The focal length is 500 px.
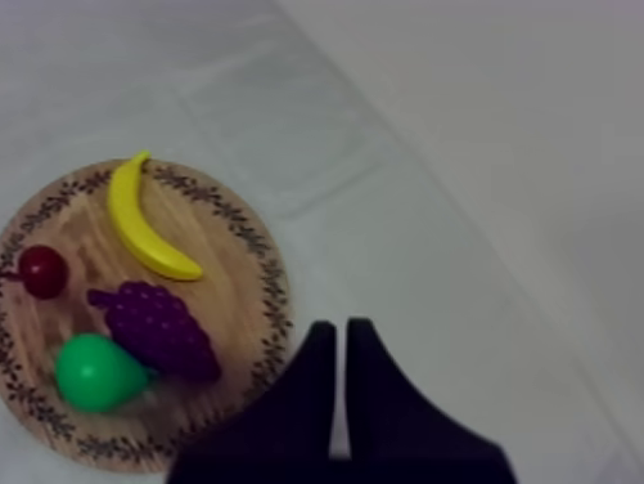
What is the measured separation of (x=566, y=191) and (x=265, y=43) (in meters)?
0.417

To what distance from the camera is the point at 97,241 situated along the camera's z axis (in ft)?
1.500

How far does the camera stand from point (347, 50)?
63.2 centimetres

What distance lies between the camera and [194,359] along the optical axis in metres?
0.403

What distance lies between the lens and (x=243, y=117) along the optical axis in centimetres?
56.0

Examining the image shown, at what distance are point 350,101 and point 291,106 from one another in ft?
0.256

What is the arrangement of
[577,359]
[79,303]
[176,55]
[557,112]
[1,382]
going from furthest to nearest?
[176,55] > [577,359] > [557,112] > [79,303] > [1,382]

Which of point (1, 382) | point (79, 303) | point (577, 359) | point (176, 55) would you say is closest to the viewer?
point (1, 382)

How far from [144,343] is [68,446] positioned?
12.0 cm

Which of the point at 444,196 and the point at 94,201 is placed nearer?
the point at 94,201

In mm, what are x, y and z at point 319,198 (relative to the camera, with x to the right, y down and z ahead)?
(-3, -46, 539)

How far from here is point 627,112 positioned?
41.3cm

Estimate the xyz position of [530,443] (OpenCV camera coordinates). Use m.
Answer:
(0.221, 0.218, 0.473)

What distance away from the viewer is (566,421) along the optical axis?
1.613 ft

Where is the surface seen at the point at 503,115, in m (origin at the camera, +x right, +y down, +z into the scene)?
(0.200, -0.142, 0.518)

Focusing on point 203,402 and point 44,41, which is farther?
point 44,41

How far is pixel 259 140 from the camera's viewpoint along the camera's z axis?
1.808 ft

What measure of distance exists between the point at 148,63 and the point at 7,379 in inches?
15.49

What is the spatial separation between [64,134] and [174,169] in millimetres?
140

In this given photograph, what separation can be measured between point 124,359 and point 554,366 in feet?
1.489

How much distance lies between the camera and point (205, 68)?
576mm

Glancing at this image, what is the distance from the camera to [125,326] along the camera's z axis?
1.269 ft

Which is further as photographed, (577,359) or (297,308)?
(577,359)
